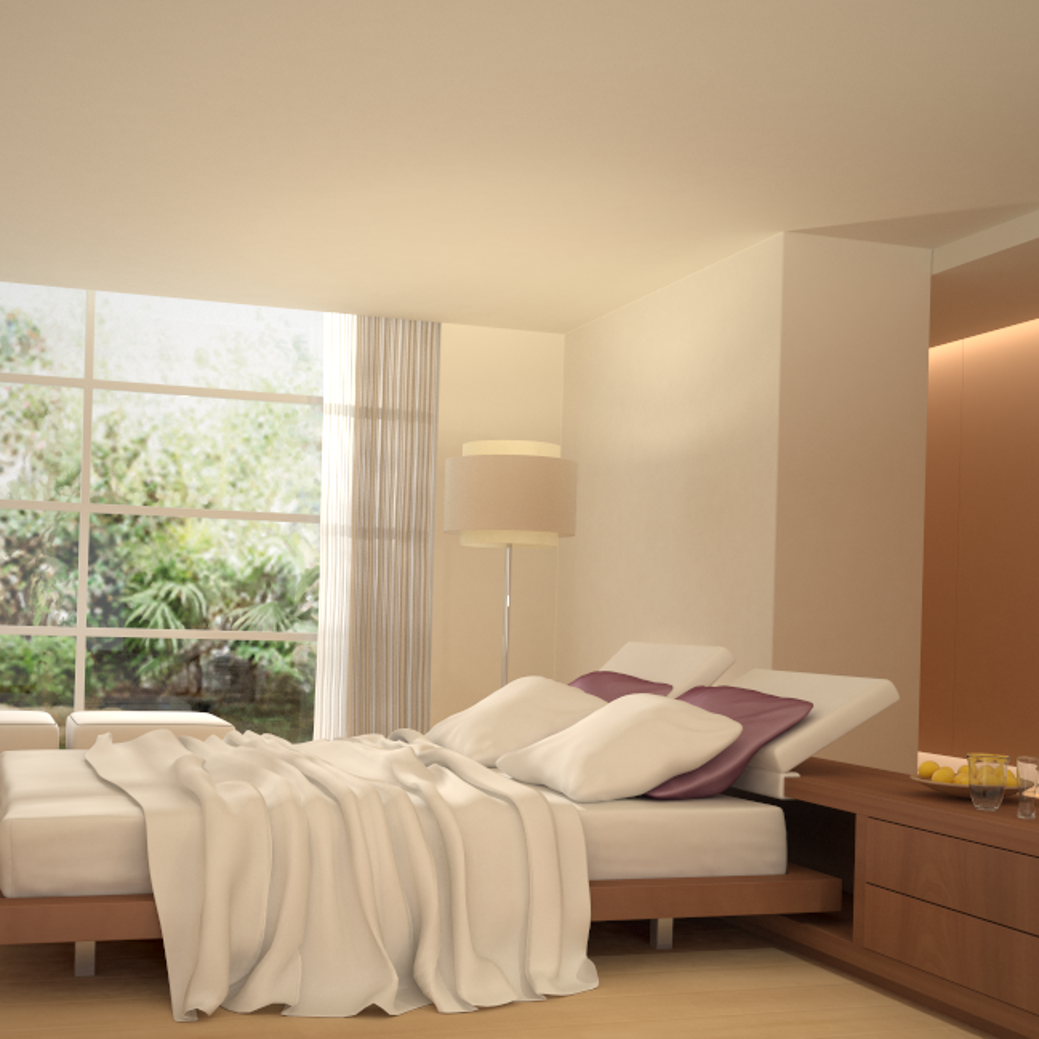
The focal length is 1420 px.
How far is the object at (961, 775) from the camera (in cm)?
399.0
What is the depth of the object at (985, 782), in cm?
372.9
